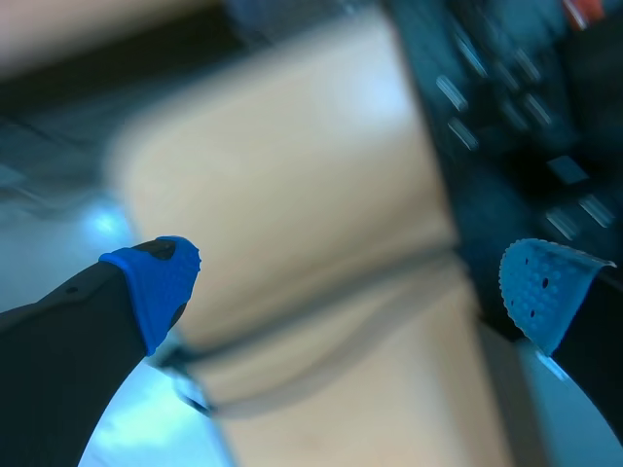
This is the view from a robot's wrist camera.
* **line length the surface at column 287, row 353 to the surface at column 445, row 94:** 23.9 centimeters
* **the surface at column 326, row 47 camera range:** 28.9 centimeters
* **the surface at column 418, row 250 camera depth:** 31.4 centimeters
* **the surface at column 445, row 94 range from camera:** 28.9 centimeters
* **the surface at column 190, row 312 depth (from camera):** 30.4 centimeters
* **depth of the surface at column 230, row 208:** 29.8 centimeters
